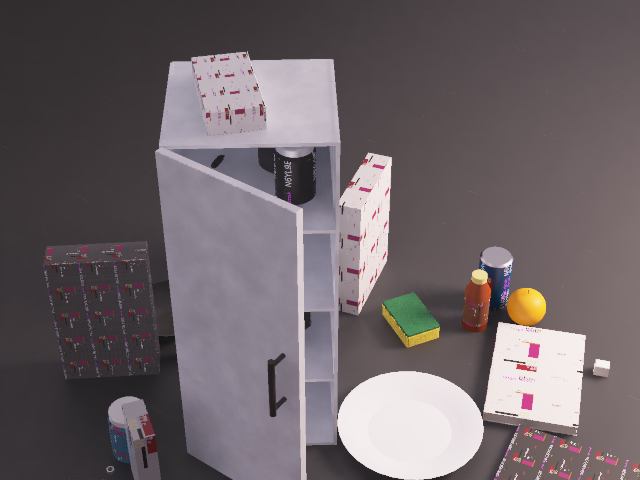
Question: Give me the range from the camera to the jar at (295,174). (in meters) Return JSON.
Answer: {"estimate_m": 1.78}

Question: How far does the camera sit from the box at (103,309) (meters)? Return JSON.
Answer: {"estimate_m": 2.10}

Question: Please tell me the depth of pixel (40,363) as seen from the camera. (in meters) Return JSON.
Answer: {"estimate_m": 2.24}

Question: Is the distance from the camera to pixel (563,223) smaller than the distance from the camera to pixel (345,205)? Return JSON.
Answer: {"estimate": false}

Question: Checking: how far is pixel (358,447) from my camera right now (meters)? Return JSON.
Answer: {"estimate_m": 2.05}

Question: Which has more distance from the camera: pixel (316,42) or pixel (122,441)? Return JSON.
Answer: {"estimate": "pixel (316,42)"}

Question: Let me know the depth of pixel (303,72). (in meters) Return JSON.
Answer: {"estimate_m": 1.83}

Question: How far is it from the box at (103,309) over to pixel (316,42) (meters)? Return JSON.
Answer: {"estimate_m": 1.39}

